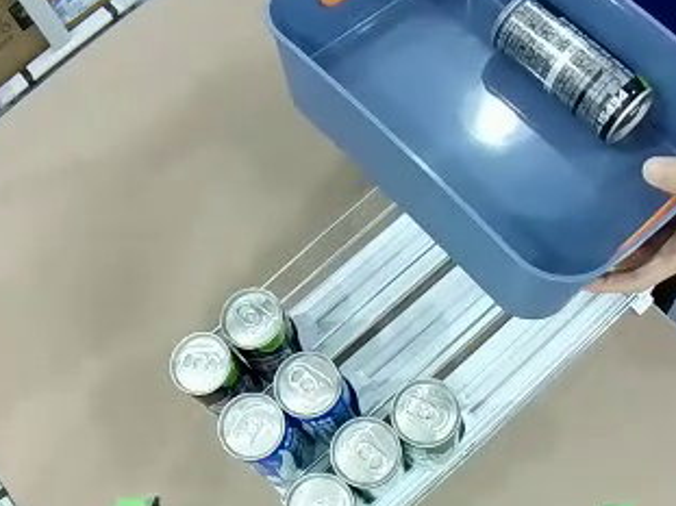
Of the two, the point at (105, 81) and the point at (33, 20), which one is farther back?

point at (33, 20)

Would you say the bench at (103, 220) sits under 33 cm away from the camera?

Nope

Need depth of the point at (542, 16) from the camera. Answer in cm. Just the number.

51.7

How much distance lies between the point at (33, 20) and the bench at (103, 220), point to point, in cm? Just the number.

131.4

